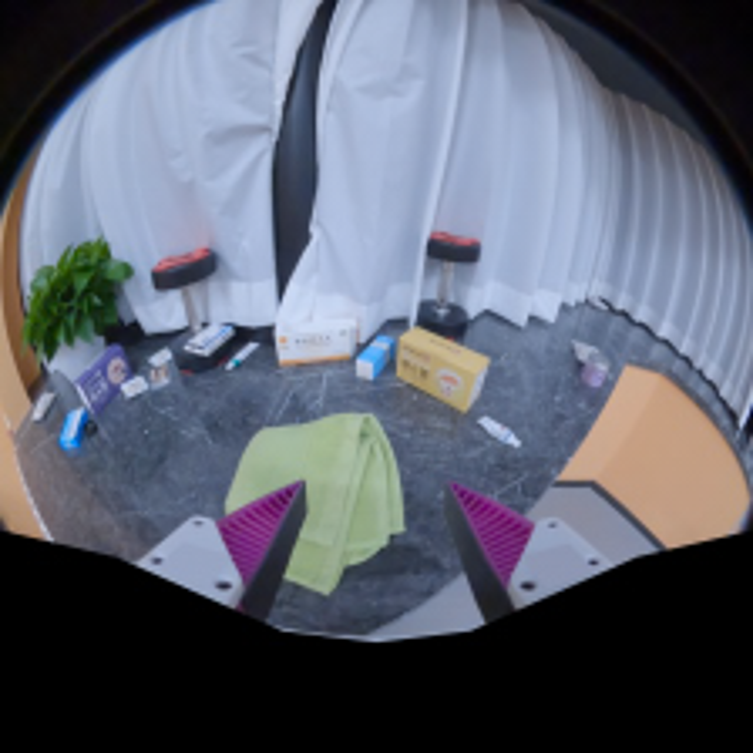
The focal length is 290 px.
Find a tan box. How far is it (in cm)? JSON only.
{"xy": [452, 371], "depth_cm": 52.1}
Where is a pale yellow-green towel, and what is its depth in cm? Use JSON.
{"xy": [347, 465], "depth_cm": 34.5}
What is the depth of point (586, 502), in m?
1.226
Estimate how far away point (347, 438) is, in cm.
35.5
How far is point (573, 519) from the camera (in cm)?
115.5
